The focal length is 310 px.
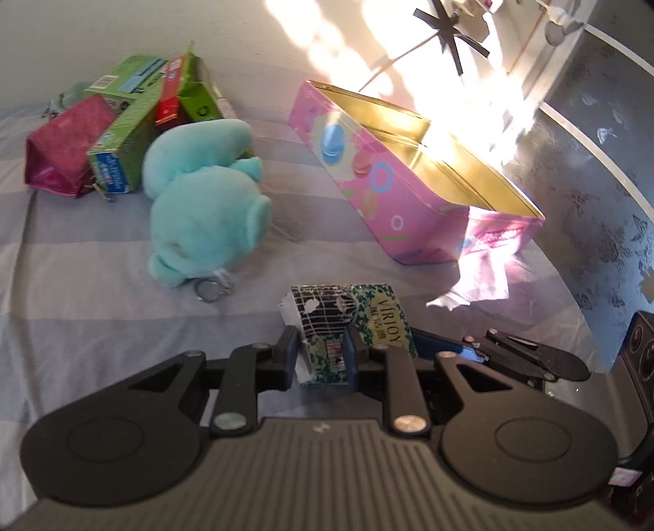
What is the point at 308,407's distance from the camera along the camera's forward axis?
0.149 metres

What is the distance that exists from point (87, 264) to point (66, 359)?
6.5 centimetres

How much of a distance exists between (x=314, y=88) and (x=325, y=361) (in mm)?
335

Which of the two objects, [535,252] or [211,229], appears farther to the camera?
[535,252]

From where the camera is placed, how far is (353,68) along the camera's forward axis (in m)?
0.434

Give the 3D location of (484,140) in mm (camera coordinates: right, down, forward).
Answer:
(410, -305, 634)

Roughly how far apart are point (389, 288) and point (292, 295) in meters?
0.063

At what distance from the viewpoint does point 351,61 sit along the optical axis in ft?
1.377

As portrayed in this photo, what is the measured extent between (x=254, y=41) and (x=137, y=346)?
41.7 cm

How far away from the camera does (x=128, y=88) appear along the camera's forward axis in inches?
9.33

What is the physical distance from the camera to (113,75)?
0.238m

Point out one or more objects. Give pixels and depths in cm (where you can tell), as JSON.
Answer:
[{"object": "magenta pouch", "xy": [61, 151]}, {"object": "turquoise plush toy", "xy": [204, 196], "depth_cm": 14.5}, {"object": "open pink biscuit tin", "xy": [380, 184], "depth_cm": 26.3}, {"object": "small green-and-white patterned box", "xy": [348, 323]}, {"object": "grey patterned wall", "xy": [593, 163]}]

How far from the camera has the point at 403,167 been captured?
239 millimetres

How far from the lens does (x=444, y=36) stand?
413 millimetres

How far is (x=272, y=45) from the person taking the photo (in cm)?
35.8

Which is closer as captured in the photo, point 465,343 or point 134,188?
point 465,343

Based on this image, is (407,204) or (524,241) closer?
(407,204)

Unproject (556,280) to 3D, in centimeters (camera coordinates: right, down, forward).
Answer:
(41.1, 3.0, 41.2)
